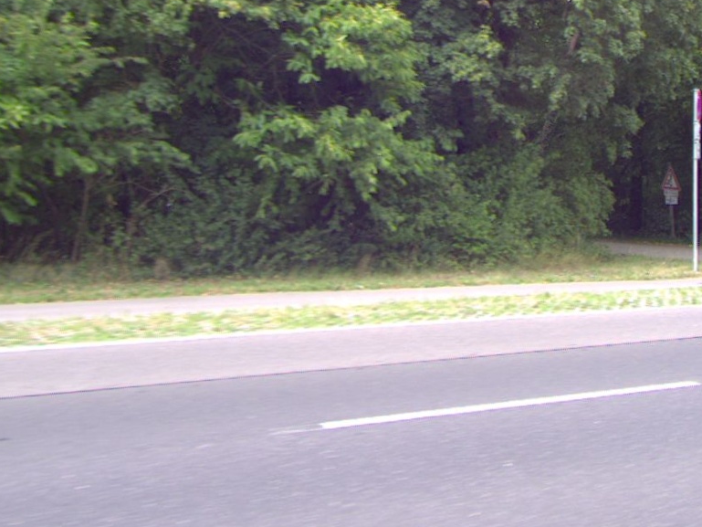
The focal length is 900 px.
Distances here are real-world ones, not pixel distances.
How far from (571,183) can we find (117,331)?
1335cm

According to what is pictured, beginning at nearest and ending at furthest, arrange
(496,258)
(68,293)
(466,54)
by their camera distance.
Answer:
(68,293) → (466,54) → (496,258)

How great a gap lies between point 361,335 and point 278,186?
719cm

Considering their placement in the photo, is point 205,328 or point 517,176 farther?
point 517,176

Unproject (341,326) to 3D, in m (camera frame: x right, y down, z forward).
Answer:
(-0.08, 0.56, 8.51)

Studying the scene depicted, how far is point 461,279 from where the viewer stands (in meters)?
14.1

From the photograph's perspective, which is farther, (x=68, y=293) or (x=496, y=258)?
(x=496, y=258)

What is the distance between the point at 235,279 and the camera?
1332cm

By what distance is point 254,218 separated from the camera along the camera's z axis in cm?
1513

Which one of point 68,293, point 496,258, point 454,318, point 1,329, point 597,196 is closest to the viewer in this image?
point 1,329

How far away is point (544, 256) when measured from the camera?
17.6m

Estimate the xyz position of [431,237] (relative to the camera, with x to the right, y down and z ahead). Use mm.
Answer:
(1443, -456, 16161)

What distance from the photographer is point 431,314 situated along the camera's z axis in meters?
9.35

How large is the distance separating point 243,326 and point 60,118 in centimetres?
560

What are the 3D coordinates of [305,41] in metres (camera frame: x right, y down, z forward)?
(-0.73, -3.39, 14.08)

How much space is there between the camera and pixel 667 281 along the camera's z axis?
1308 cm

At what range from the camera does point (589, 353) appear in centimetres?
745

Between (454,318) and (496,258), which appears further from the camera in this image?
(496,258)

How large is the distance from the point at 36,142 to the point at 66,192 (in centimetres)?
189

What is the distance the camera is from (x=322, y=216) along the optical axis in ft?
54.5

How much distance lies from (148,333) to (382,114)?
8870 mm

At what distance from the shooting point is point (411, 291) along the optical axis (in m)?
11.4

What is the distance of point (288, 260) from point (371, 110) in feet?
10.1
